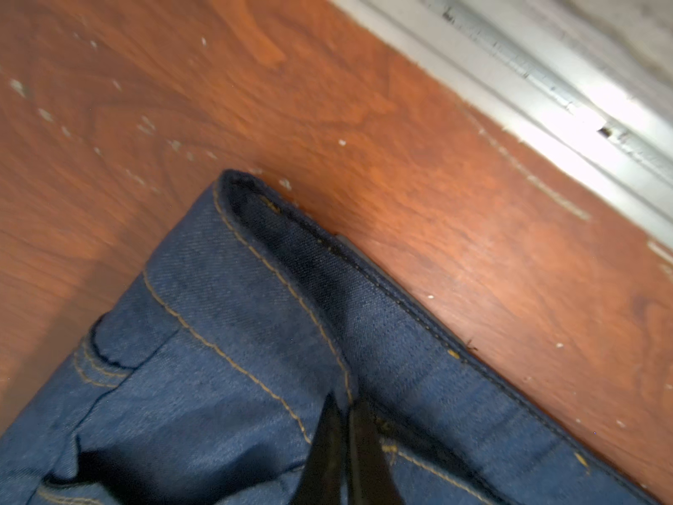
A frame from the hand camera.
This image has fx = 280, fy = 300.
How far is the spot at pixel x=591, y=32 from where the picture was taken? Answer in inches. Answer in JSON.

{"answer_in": 4.3}

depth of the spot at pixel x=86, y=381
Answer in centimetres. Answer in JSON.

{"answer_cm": 11.2}

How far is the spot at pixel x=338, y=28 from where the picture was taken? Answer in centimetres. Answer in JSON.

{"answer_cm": 8.4}

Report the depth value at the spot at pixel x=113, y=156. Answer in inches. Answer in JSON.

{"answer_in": 4.0}

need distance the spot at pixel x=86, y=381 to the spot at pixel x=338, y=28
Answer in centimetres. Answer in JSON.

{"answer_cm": 14.9}

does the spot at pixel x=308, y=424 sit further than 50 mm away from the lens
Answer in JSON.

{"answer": true}

